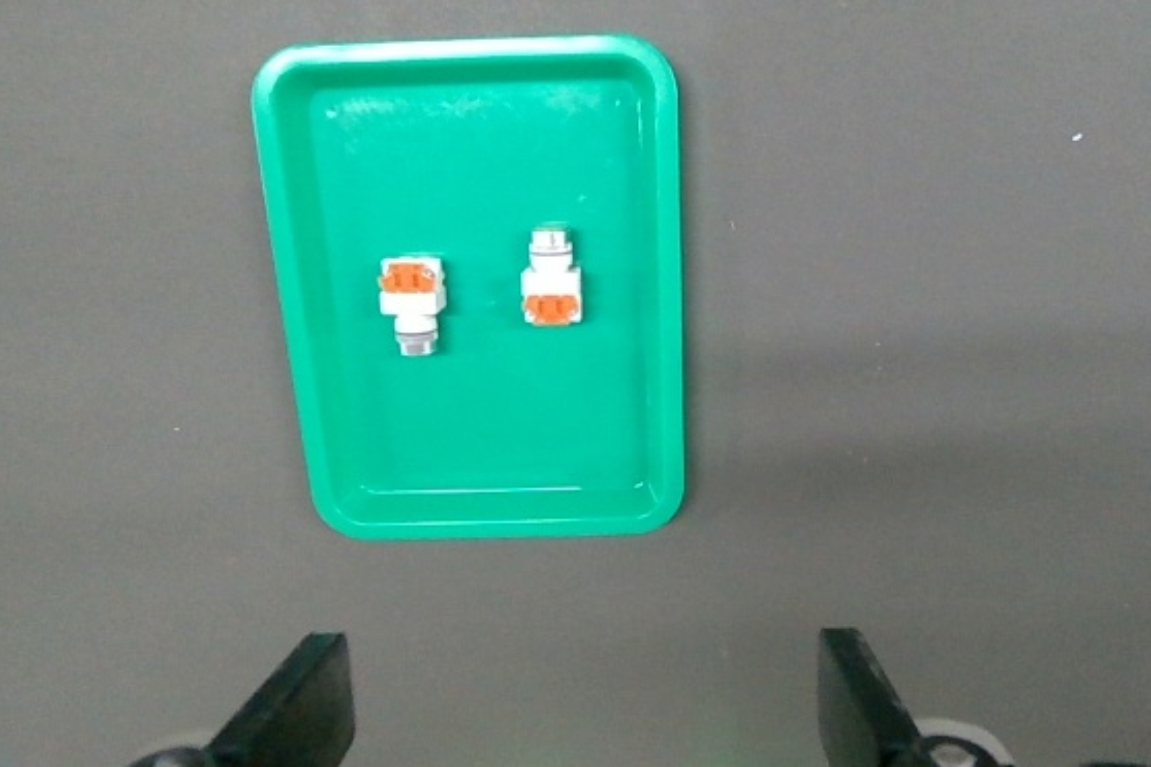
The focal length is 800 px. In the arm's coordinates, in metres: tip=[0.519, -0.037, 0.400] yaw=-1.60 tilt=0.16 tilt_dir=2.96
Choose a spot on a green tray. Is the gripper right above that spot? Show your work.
Green tray: pixel (441, 149)
Where the gripper would land: (637, 326)
Offset right in the picture ~ -0.127 m
Offset up in the picture ~ 0.120 m
Picture right, in the arm's axes = (cos(yaw), sin(yaw)) = (cos(-1.60), sin(-1.60)) = (-0.029, -1.000)
Picture up, in the arm's axes = (-sin(yaw), cos(yaw)) = (1.000, -0.029)
Move = offset right * picture right + offset up * picture up = -0.127 * (-0.029, -1.000) + 0.120 * (1.000, -0.029) = (0.124, 0.124) m
Target = tip + move = (0.519, -0.037) + (0.124, 0.124) = (0.643, 0.087) m
Distance to move = sqrt(0.124**2 + 0.124**2) = 0.175 m
Lined up (within 0.02 m)? 0.175 >= 0.02, so no
